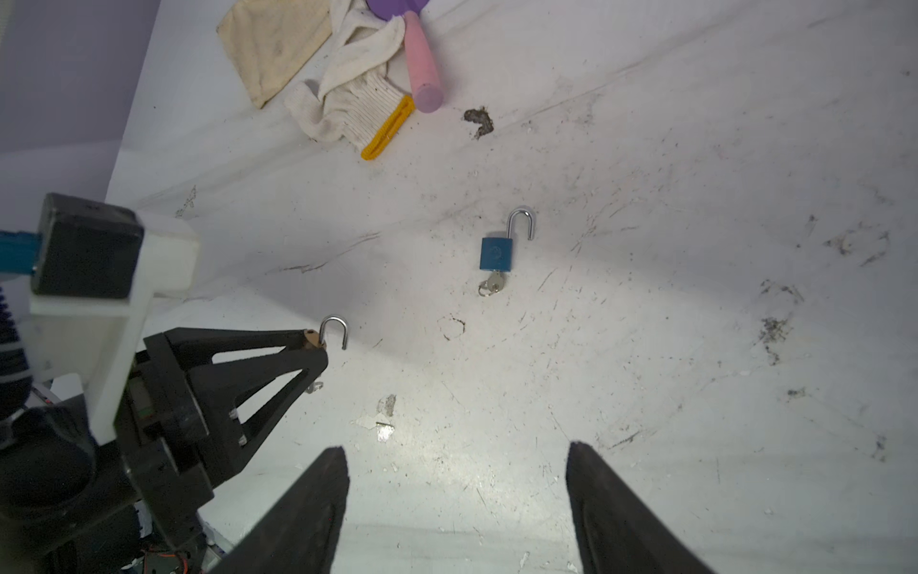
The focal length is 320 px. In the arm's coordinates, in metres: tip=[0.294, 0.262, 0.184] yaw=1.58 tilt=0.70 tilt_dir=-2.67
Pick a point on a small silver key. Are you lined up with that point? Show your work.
Small silver key: pixel (495, 281)
Going straight down, the gripper lands at: (525, 379)
Offset right in the picture ≈ -0.020 m
Offset up in the picture ≈ 0.071 m
Picture right, in the arm's axes = (cos(yaw), sin(yaw)) = (cos(1.58), sin(1.58)) = (-0.009, 1.000)
Picture up, in the arm's axes = (-sin(yaw), cos(yaw)) = (-1.000, -0.009)
Move = offset right × picture right + offset up × picture up = -0.020 × (-0.009, 1.000) + 0.071 × (-1.000, -0.009) = (-0.071, -0.021) m
Target = tip + move = (0.294, 0.262) + (-0.071, -0.021) = (0.223, 0.241) m
Distance to move = √((-0.071)² + (-0.021)²) = 0.074 m
Lined up (within 0.02 m)? 0.074 ≥ 0.02, so no
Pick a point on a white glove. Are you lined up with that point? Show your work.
White glove: pixel (361, 108)
Going straight down, the gripper lands at: (525, 379)
Offset right in the picture ≈ -0.148 m
Offset up in the picture ≈ 0.236 m
Picture right, in the arm's axes = (cos(yaw), sin(yaw)) = (cos(1.58), sin(1.58)) = (-0.009, 1.000)
Picture up, in the arm's axes = (-sin(yaw), cos(yaw)) = (-1.000, -0.009)
Move = offset right × picture right + offset up × picture up = -0.148 × (-0.009, 1.000) + 0.236 × (-1.000, -0.009) = (-0.235, -0.150) m
Target = tip + move = (0.294, 0.262) + (-0.235, -0.150) = (0.059, 0.112) m
Distance to move = √((-0.235)² + (-0.150)²) = 0.279 m
Lined up (within 0.02 m)? 0.279 ≥ 0.02, so no
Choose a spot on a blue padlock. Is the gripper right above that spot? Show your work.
Blue padlock: pixel (495, 246)
Going straight down, the gripper lands at: (525, 379)
Offset right in the picture ≈ -0.019 m
Offset up in the picture ≈ 0.097 m
Picture right, in the arm's axes = (cos(yaw), sin(yaw)) = (cos(1.58), sin(1.58)) = (-0.009, 1.000)
Picture up, in the arm's axes = (-sin(yaw), cos(yaw)) = (-1.000, -0.009)
Move = offset right × picture right + offset up × picture up = -0.019 × (-0.009, 1.000) + 0.097 × (-1.000, -0.009) = (-0.097, -0.020) m
Target = tip + move = (0.294, 0.262) + (-0.097, -0.020) = (0.197, 0.242) m
Distance to move = √((-0.097)² + (-0.020)²) = 0.099 m
Lined up (within 0.02 m)? 0.099 ≥ 0.02, so no
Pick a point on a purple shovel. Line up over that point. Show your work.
Purple shovel: pixel (422, 66)
Going straight down, the gripper lands at: (525, 379)
Offset right in the picture ≈ -0.071 m
Offset up in the picture ≈ 0.239 m
Picture right, in the arm's axes = (cos(yaw), sin(yaw)) = (cos(1.58), sin(1.58)) = (-0.009, 1.000)
Picture up, in the arm's axes = (-sin(yaw), cos(yaw)) = (-1.000, -0.009)
Move = offset right × picture right + offset up × picture up = -0.071 × (-0.009, 1.000) + 0.239 × (-1.000, -0.009) = (-0.238, -0.073) m
Target = tip + move = (0.294, 0.262) + (-0.238, -0.073) = (0.056, 0.189) m
Distance to move = √((-0.238)² + (-0.073)²) = 0.249 m
Lined up to begin with (within 0.02 m)? 0.249 ≥ 0.02, so no
